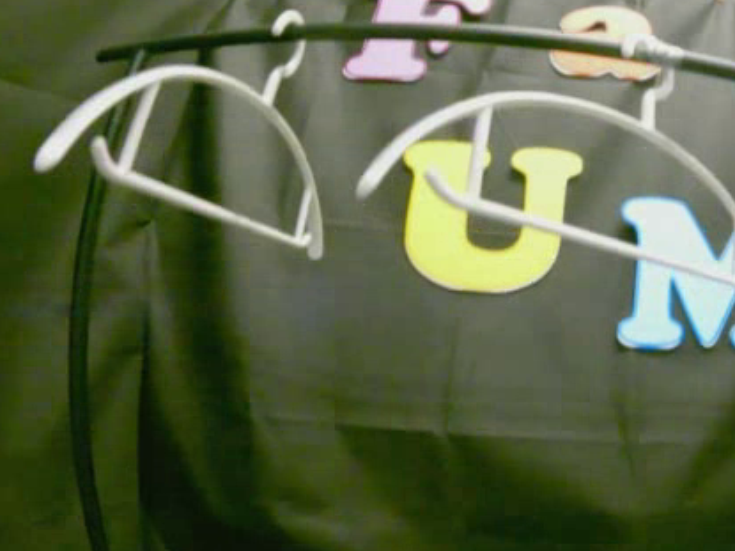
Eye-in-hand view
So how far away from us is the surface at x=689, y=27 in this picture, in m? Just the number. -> 1.002
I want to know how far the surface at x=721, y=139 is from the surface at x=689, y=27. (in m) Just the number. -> 0.355
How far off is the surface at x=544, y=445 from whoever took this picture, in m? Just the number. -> 0.821
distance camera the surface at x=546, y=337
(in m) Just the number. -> 0.871
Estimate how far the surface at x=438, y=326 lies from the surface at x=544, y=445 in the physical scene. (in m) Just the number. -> 0.278
